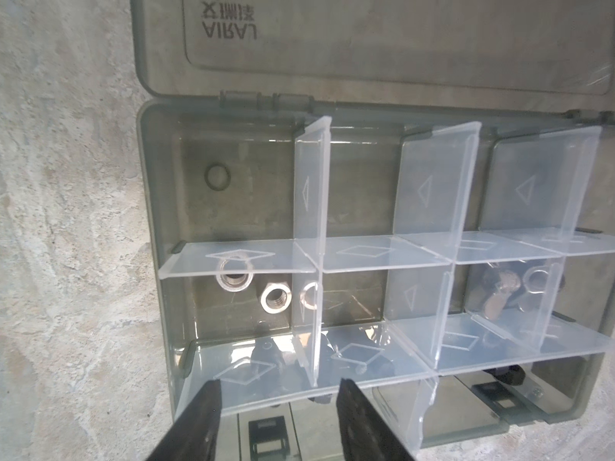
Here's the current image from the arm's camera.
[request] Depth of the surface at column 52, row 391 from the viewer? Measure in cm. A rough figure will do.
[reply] It's 15 cm away.
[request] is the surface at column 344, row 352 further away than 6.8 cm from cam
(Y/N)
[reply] Y
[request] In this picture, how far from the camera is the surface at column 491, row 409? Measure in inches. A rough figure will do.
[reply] Looks like 8 in.
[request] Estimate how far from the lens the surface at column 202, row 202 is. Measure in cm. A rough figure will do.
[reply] Around 15 cm.
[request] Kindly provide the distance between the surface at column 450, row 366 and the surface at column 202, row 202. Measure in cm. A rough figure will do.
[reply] roughly 18 cm
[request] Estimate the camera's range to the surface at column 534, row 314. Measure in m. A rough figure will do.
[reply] 0.18 m.
